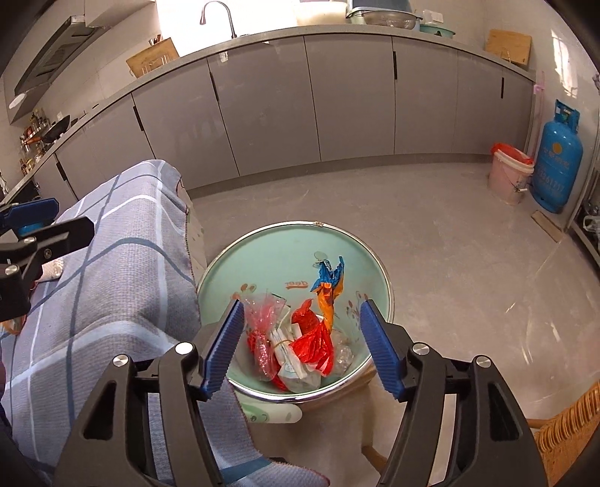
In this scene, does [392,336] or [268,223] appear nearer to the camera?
[392,336]

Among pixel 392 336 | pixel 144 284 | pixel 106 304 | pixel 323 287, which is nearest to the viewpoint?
pixel 392 336

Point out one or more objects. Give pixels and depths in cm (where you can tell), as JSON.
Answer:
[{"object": "bucket", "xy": [510, 176]}, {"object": "grey floor", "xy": [431, 232], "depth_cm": 79.2}, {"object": "wrapper-filled basin", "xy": [379, 267], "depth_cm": 24.6}, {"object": "cabinets", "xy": [261, 97], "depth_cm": 86.4}, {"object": "green basin", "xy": [261, 247], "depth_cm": 31.0}, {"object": "cloth-covered table", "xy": [113, 284], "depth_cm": 13.5}]

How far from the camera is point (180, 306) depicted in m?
0.184

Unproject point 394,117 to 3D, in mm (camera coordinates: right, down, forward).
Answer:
(468, -641, 953)

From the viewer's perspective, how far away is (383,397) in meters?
0.434

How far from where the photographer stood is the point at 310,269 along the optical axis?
1.173 ft

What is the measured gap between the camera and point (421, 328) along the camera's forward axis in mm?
551

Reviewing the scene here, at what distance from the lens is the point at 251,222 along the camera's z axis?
985mm

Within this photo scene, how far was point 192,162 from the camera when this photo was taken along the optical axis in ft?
3.417

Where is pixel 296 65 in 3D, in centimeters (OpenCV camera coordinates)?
(-1.7, -77.3, 76.6)

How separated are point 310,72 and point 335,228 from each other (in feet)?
2.913

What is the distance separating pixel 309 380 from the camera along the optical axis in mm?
273

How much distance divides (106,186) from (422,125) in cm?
132.8

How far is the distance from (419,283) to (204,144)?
3.586 ft

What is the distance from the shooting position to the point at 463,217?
82.4 cm

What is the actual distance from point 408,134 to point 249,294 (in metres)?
1.147

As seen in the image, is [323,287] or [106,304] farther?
[323,287]
